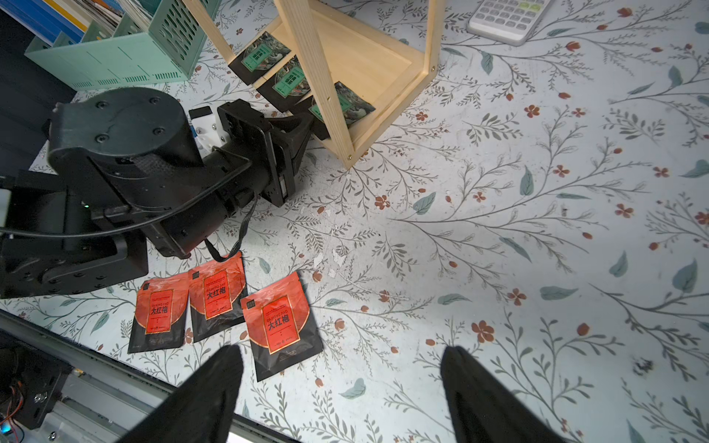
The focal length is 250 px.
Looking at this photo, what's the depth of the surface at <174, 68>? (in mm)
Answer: 467 millimetres.
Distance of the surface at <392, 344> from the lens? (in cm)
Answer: 25.8 centimetres.
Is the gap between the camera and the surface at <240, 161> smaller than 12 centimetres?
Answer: No.
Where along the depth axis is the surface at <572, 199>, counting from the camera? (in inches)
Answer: 10.3 inches.
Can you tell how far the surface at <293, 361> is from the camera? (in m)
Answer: 0.272 metres.
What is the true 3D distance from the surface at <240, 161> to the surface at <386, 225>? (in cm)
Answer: 17.4 centimetres.
